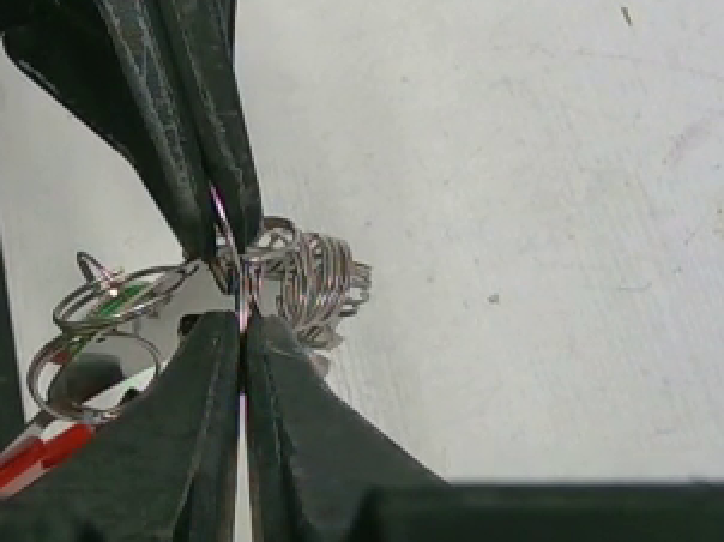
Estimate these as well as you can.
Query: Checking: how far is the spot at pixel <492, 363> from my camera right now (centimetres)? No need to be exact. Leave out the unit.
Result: 45
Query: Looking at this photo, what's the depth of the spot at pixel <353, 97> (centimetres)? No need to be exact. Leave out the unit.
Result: 48
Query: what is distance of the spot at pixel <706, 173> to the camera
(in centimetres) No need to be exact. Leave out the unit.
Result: 50
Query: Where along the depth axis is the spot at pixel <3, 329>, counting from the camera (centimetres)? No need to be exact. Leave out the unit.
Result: 42
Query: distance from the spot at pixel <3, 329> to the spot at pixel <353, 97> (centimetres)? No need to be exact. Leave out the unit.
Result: 21
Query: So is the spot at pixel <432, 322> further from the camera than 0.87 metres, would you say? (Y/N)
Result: N.
